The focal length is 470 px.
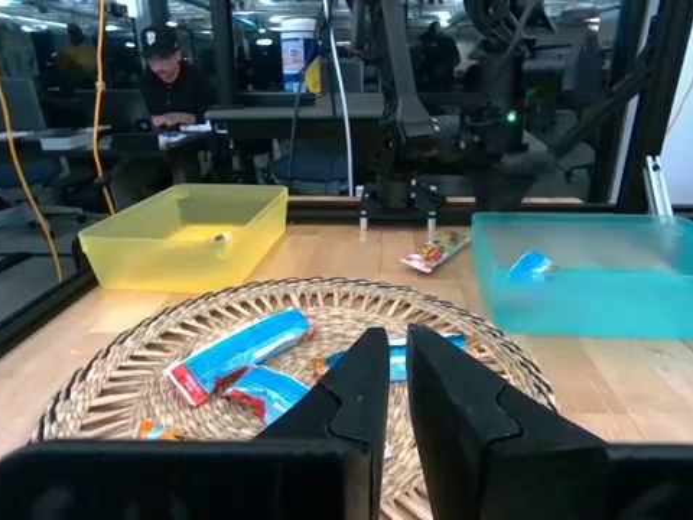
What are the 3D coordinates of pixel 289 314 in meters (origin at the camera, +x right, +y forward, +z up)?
(-0.051, 0.423, -0.049)

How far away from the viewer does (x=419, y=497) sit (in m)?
0.274

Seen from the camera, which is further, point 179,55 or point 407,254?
point 179,55

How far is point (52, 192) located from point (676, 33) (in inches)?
155.57

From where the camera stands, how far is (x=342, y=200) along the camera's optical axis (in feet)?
2.793

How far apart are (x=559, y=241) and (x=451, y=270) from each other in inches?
5.88

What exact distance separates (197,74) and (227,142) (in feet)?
4.664

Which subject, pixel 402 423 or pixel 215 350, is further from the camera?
pixel 215 350

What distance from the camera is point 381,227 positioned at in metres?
0.754

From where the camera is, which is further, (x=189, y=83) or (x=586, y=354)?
(x=189, y=83)

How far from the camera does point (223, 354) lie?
37.7cm

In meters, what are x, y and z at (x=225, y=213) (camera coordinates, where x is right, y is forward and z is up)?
(-0.195, 0.758, 0.076)

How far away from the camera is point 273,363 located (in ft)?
1.299

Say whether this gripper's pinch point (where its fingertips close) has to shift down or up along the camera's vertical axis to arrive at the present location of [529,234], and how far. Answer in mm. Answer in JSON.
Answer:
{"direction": "up", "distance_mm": 53}

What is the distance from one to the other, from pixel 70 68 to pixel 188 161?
152.5 cm

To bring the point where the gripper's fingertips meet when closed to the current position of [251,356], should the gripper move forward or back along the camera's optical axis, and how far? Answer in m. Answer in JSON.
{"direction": "forward", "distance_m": 0.273}

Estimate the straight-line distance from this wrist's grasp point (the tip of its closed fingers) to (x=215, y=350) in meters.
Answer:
0.297

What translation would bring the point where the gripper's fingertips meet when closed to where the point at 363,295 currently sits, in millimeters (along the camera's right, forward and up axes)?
(7, 403, -19)

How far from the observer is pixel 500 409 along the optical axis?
65 millimetres

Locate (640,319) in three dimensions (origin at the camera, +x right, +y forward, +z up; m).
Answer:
(0.276, 0.431, -0.056)

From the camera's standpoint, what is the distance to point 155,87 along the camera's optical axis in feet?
7.486

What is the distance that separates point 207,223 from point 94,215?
129.77 inches

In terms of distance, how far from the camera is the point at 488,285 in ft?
1.562

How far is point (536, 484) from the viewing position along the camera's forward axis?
0.045 m

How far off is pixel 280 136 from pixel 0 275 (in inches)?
106.59

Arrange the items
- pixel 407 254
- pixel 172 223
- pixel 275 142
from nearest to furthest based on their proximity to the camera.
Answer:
pixel 407 254
pixel 172 223
pixel 275 142

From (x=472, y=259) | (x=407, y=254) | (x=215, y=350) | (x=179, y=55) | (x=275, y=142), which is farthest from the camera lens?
(x=179, y=55)
